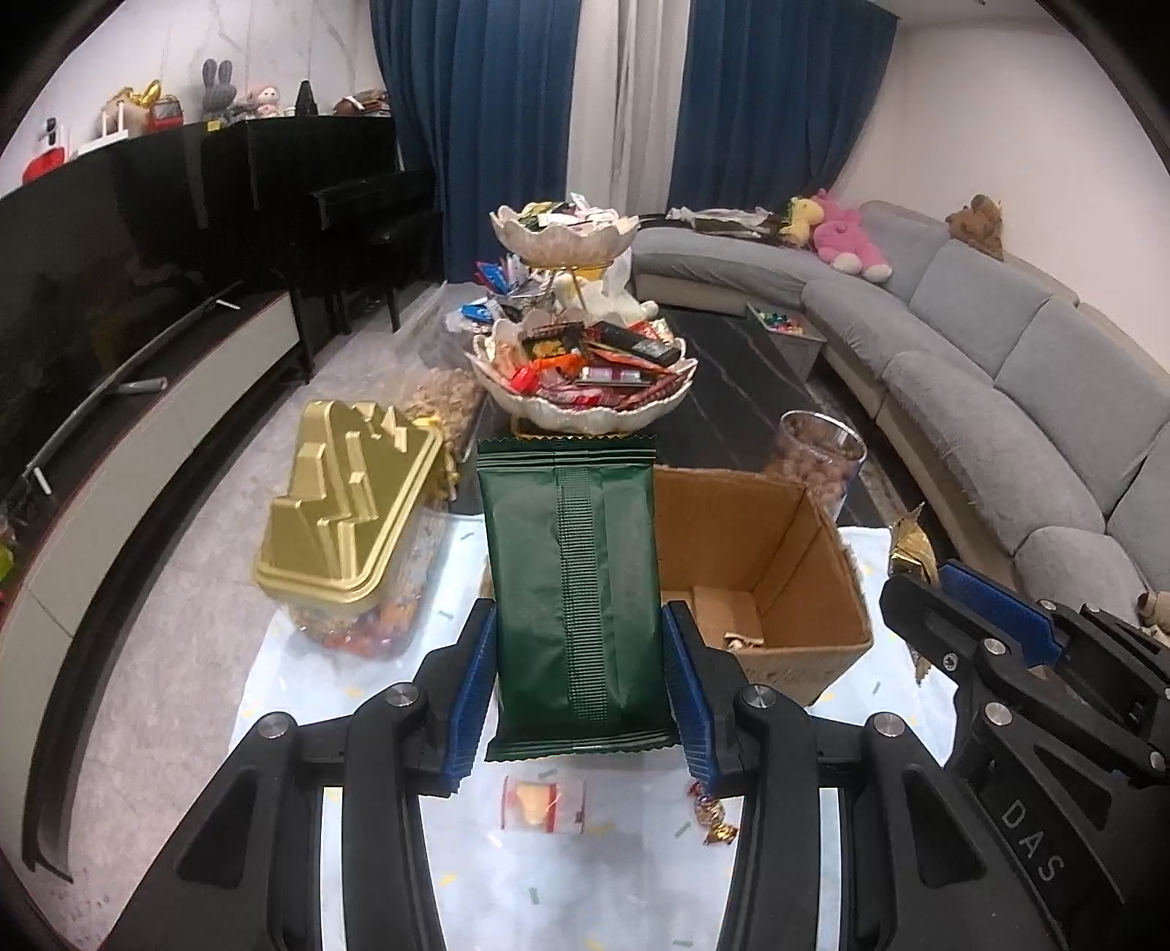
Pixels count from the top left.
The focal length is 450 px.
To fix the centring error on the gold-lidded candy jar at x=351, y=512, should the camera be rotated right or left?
Left
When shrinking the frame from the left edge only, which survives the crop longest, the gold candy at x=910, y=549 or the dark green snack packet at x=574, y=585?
The gold candy
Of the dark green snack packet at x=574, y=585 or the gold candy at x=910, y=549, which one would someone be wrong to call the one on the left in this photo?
The gold candy
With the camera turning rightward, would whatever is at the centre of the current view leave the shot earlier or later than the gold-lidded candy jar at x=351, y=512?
Later
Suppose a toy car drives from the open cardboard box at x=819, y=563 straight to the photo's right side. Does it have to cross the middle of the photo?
No
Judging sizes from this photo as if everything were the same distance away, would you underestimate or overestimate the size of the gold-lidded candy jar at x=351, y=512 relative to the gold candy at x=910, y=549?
Underestimate
